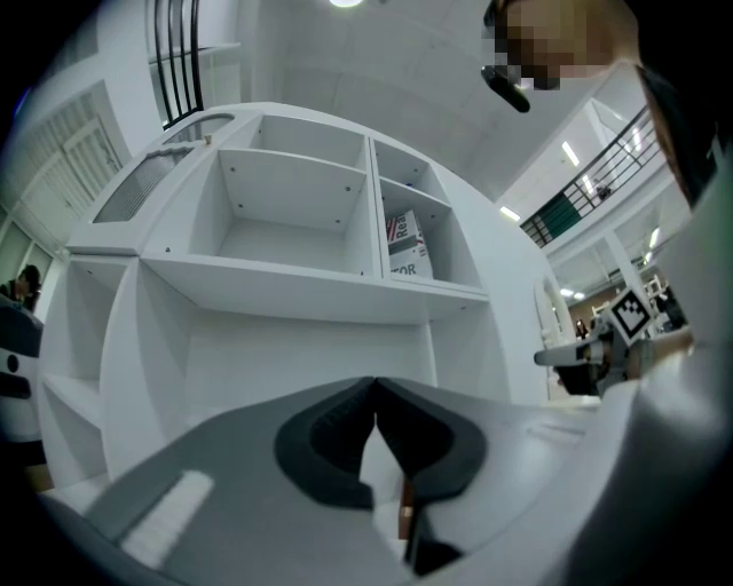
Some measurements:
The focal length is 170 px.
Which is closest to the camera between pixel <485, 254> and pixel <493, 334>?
Pixel <493, 334>.

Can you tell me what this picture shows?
A fisheye view from a gripper with black fingers facing a mostly empty white shelving unit inside a bright, high-ceilinged building.

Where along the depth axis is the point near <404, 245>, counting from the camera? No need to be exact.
45 cm.

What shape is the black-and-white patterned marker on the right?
Square, tilted like a diamond

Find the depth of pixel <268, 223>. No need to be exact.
52 cm.

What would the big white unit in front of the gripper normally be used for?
Storing or displaying things

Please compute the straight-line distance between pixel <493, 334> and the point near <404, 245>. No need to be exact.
32 cm.

